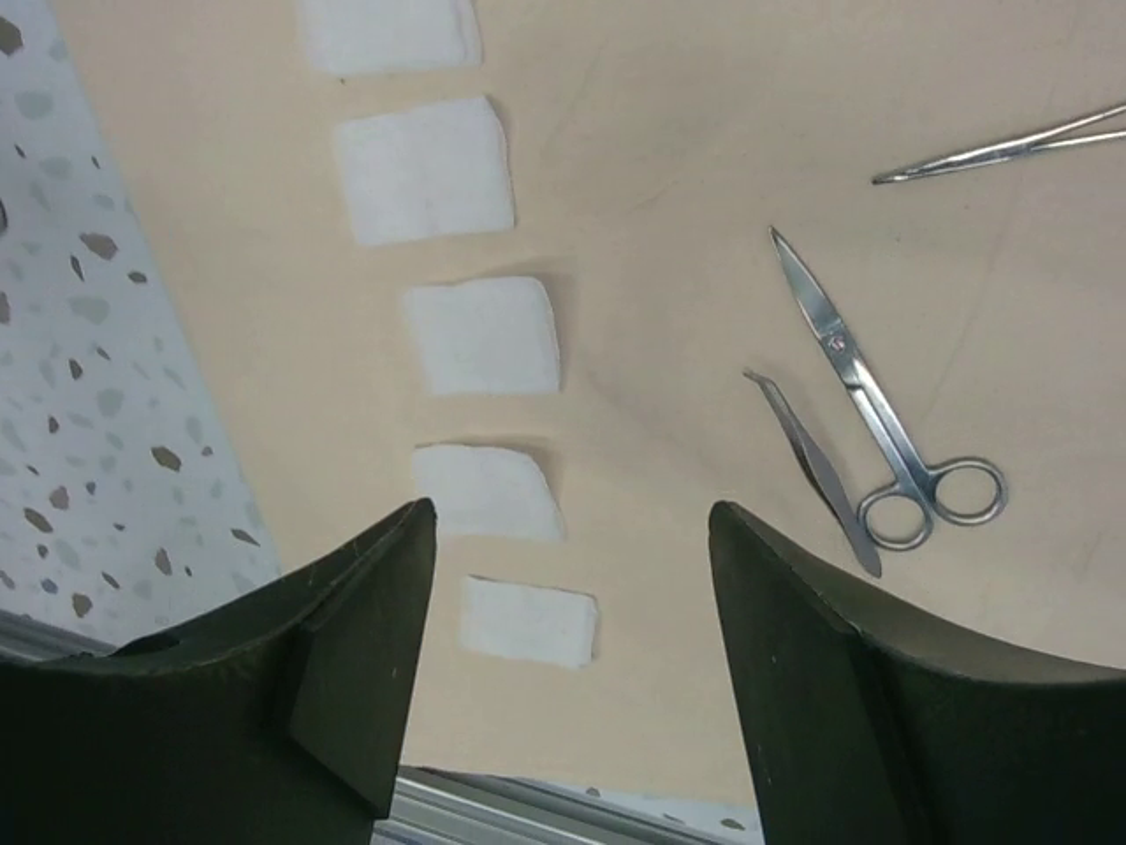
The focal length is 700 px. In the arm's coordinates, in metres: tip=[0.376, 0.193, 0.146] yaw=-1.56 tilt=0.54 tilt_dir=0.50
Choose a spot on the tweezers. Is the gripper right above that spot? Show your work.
Tweezers: pixel (818, 470)
Going straight down, the gripper lands at: (667, 349)
Error right in the image ≈ 0.062 m
Error up in the image ≈ -0.044 m
Image right, in the arm's axes = (cos(yaw), sin(yaw)) = (cos(-1.56), sin(-1.56)) = (0.011, -1.000)
Image up, in the arm's axes = (-sin(yaw), cos(yaw)) = (1.000, 0.011)
Move = error right * image right + error up * image up = 0.062 * (0.011, -1.000) + (-0.044) * (1.000, 0.011) = (-0.043, -0.062) m
New position = tip + move = (0.376, 0.193) + (-0.043, -0.062) = (0.333, 0.131) m
Distance to move = sqrt((-0.043)^2 + (-0.062)^2) = 0.075 m
Lined up (within 0.02 m)? 0.075 >= 0.02, so no
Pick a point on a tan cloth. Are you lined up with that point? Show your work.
Tan cloth: pixel (674, 124)
Going straight down, the gripper lands at: (667, 349)
Error right in the image ≈ -0.001 m
Error up in the image ≈ 0.080 m
Image right, in the arm's axes = (cos(yaw), sin(yaw)) = (cos(-1.56), sin(-1.56)) = (0.011, -1.000)
Image up, in the arm's axes = (-sin(yaw), cos(yaw)) = (1.000, 0.011)
Move = error right * image right + error up * image up = -0.001 * (0.011, -1.000) + 0.080 * (1.000, 0.011) = (0.080, 0.002) m
New position = tip + move = (0.376, 0.193) + (0.080, 0.002) = (0.456, 0.195) m
Distance to move = sqrt(0.080^2 + 0.002^2) = 0.080 m
Lined up (within 0.02 m)? 0.080 >= 0.02, so no
